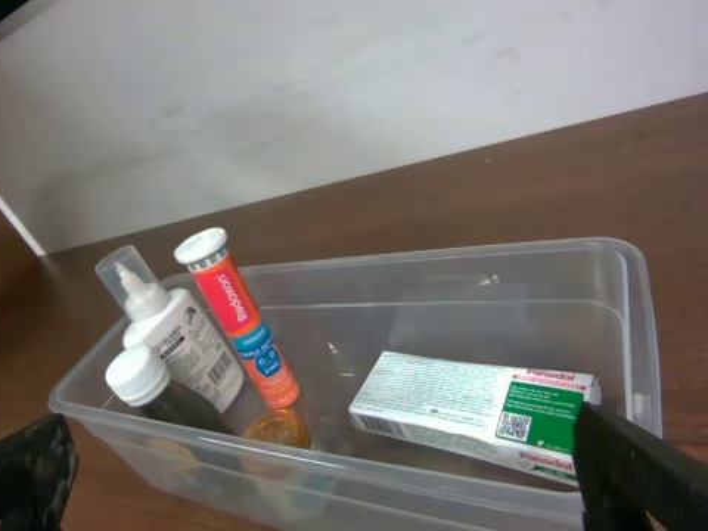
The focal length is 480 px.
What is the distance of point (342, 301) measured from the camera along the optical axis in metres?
0.322

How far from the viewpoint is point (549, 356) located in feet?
0.920

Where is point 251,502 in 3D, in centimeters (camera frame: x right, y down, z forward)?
(-5.6, 12.8, 25.4)

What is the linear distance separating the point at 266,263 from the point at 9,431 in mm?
318

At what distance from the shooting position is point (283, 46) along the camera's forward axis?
0.596m

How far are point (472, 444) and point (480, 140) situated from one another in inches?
17.34

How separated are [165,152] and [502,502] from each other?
72.7cm

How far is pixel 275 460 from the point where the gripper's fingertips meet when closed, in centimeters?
11.2

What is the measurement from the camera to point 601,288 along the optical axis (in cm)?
23.3

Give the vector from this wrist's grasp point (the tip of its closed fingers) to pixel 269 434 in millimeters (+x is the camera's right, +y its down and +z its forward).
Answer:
(-37, 60, 169)

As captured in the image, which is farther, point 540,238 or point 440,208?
point 440,208

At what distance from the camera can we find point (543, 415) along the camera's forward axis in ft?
0.783

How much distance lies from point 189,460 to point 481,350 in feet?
0.592

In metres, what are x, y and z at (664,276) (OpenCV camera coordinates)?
(0.202, 0.007, 0.335)

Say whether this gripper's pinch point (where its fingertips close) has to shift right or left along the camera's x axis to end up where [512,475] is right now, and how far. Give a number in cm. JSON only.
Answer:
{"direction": "right", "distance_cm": 9.0}

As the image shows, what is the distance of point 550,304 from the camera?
258 mm

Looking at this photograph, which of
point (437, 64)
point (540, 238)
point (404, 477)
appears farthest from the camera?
point (437, 64)

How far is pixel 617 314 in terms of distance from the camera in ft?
0.687

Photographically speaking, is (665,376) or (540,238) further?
(540,238)

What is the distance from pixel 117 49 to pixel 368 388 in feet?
2.089

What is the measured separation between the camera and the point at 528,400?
24.8cm

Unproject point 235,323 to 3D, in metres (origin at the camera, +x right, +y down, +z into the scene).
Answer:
(-0.079, 0.038, 0.309)

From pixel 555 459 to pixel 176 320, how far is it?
0.797ft

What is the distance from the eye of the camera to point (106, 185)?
81.3 cm

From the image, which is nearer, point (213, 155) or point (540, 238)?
point (540, 238)

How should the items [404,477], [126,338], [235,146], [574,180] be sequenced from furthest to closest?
[235,146], [574,180], [126,338], [404,477]

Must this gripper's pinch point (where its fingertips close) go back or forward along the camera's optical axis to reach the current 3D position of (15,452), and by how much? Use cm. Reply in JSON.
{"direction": "back", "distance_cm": 2.4}
